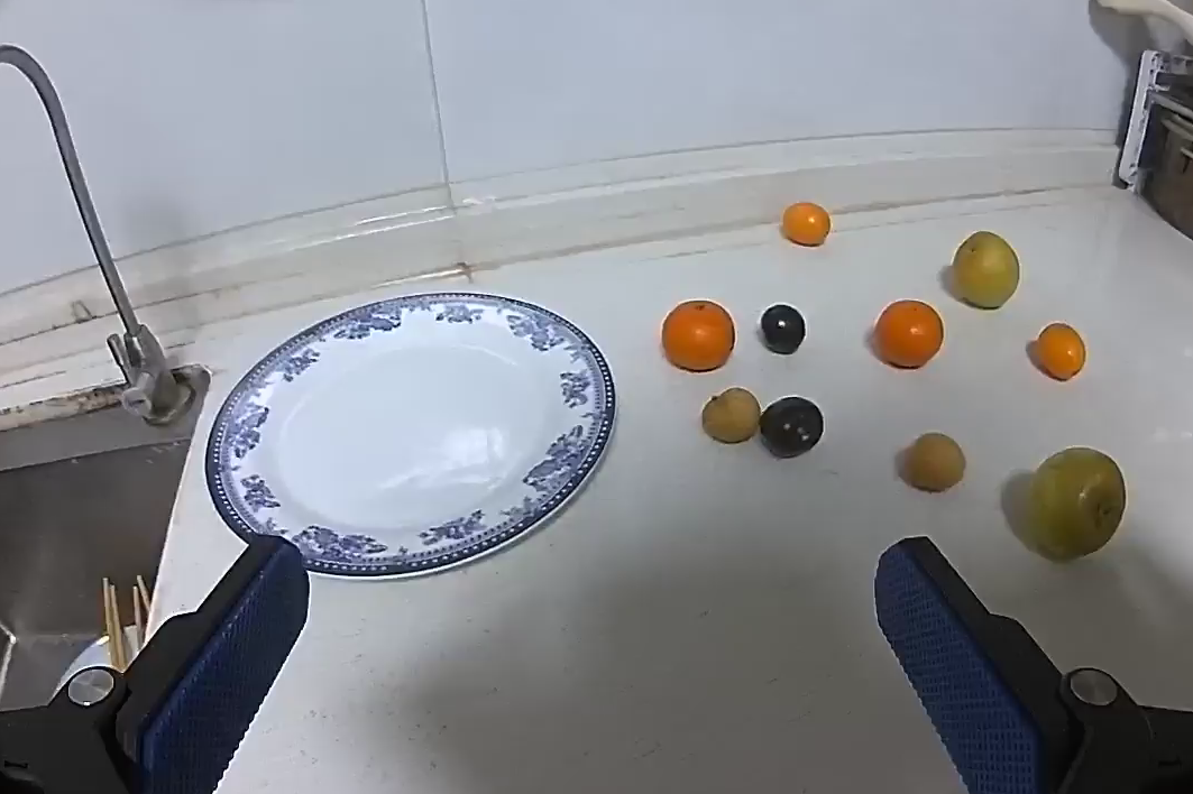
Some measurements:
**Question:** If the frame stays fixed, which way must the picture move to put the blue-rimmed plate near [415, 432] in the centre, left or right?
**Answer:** right

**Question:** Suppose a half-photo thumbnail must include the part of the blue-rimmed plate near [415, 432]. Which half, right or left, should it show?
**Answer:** left

